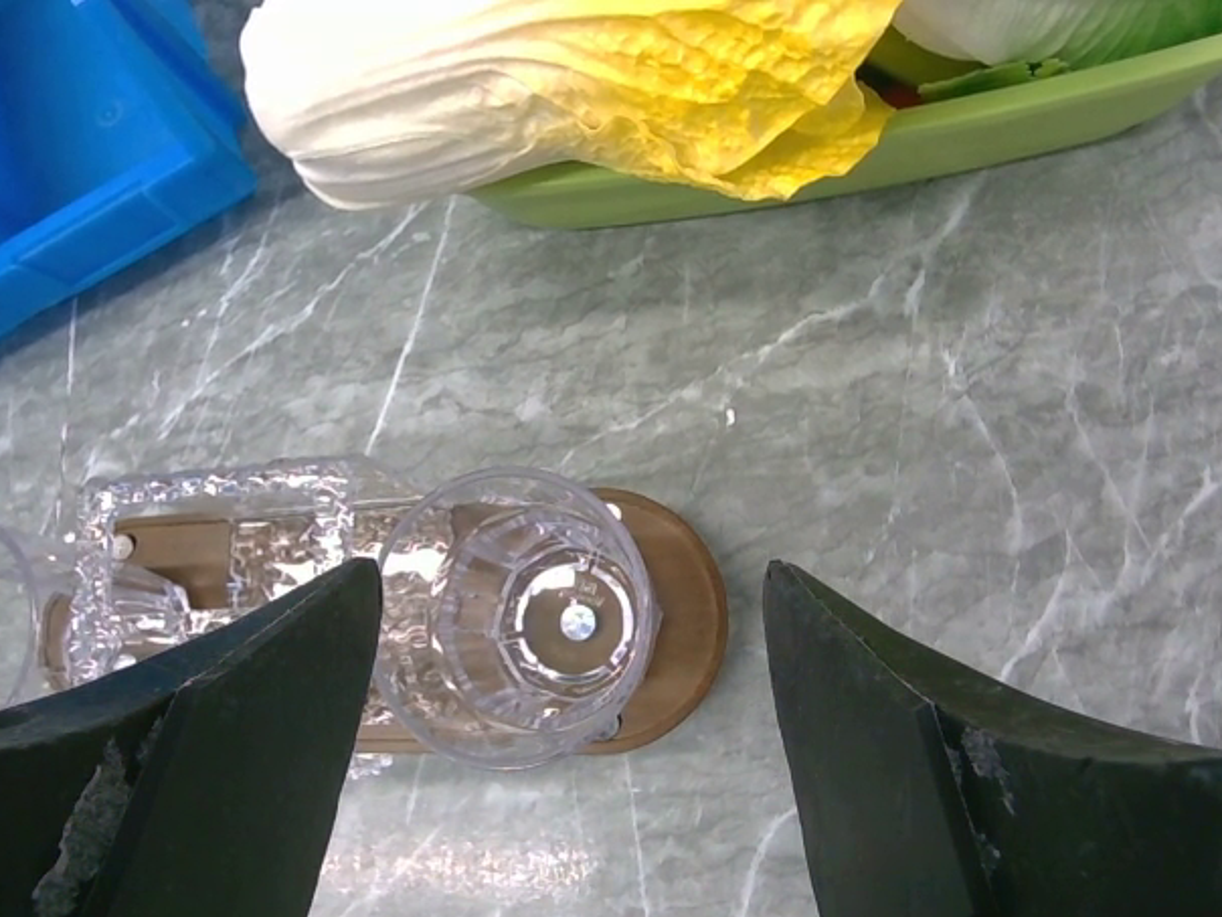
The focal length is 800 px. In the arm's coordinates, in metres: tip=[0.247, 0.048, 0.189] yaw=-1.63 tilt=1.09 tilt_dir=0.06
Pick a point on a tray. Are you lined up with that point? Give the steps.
Tray: at (678, 608)
Spot straight below the gripper: (678, 612)
Error right in the picture ≈ 0.001 m
Error up in the picture ≈ 0.002 m
Picture right, in the arm's axes = (cos(yaw), sin(yaw)) = (cos(-1.63), sin(-1.63)) = (-0.059, -0.998)
Picture up, in the arm's axes = (-sin(yaw), cos(yaw)) = (0.998, -0.059)
Move = error right * picture right + error up * picture up = 0.001 * (-0.059, -0.998) + 0.002 * (0.998, -0.059) = (0.002, -0.001) m
New position = tip + move = (0.247, 0.048) + (0.002, -0.001) = (0.249, 0.047) m
Distance to move = sqrt(0.002^2 + (-0.001)^2) = 0.002 m
Lined up (within 0.02 m)? 0.002 < 0.02, so yes
